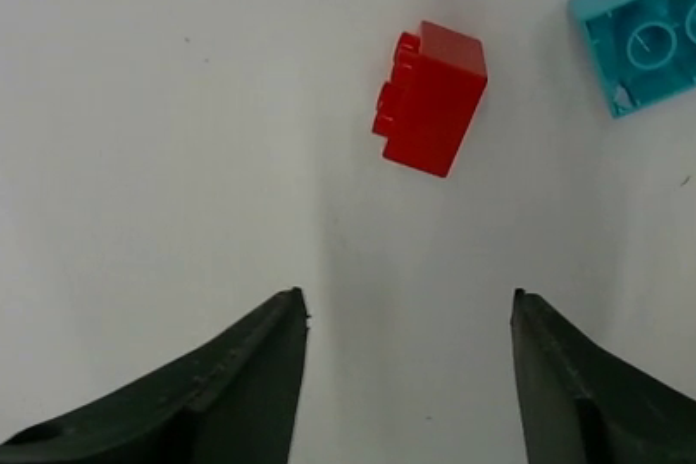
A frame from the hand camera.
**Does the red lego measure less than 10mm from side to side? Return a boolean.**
False

